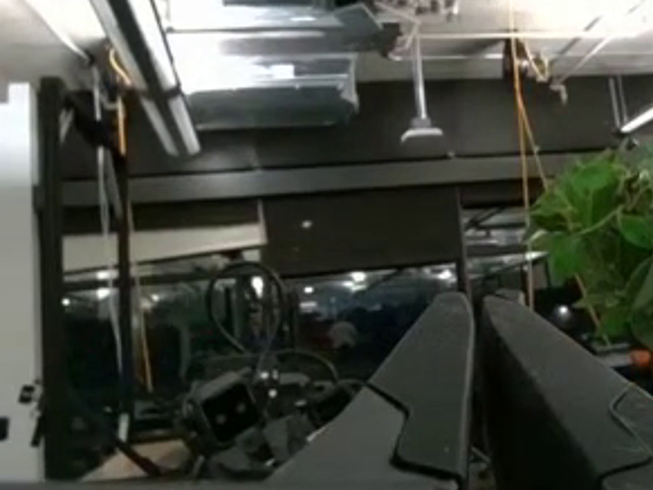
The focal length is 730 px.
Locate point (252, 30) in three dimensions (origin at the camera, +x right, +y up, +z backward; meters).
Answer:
(-0.284, 0.849, -2.909)

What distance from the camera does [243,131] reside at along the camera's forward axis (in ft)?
13.089

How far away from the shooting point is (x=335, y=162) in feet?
13.236

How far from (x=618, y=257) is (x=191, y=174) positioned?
3528mm

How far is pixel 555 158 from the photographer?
4.253 meters

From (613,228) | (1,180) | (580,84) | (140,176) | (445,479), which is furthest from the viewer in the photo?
(580,84)

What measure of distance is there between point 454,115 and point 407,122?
29.5cm

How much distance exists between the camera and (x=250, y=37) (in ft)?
9.666

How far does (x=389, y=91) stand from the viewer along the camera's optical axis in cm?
412.2

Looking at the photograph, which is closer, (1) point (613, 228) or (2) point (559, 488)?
(2) point (559, 488)

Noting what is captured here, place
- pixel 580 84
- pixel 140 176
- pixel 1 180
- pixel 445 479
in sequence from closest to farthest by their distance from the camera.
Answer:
pixel 445 479, pixel 1 180, pixel 140 176, pixel 580 84

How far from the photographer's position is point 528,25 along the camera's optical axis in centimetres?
376.0

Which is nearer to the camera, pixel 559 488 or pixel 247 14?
pixel 559 488

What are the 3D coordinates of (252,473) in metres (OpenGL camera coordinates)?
(-0.054, -0.173, -0.577)

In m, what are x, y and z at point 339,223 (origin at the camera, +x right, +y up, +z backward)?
(0.086, 0.121, -4.019)

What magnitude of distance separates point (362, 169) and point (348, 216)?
0.894 ft

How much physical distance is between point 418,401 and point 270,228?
3.907 m

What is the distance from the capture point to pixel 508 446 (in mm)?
90

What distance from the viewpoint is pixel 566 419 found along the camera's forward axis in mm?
68

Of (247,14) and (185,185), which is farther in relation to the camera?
(185,185)

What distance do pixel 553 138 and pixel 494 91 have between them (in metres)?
0.456

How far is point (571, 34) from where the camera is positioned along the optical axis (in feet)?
12.712

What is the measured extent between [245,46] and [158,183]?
3.680 feet
